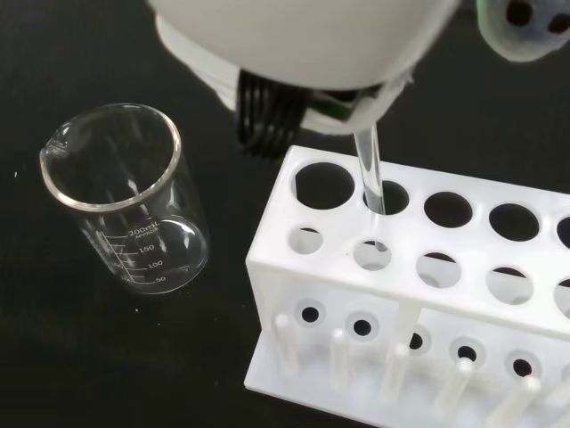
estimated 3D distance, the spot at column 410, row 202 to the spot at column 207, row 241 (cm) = 13.7
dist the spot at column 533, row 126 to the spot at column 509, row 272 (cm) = 12.2
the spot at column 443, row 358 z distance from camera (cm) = 29.8
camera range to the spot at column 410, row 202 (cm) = 25.5
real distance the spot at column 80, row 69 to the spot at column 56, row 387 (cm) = 26.6
